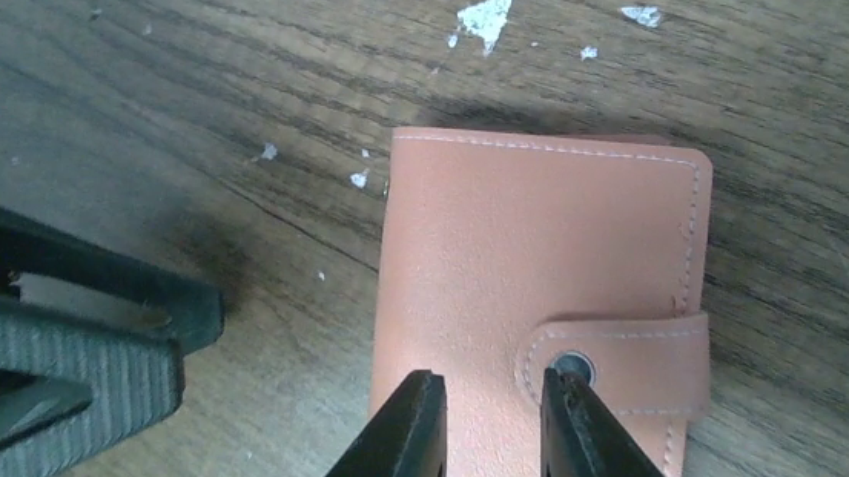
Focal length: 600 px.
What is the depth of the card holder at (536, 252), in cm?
13.8
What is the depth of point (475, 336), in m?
0.137
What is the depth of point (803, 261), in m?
0.138
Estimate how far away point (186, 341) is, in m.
0.168
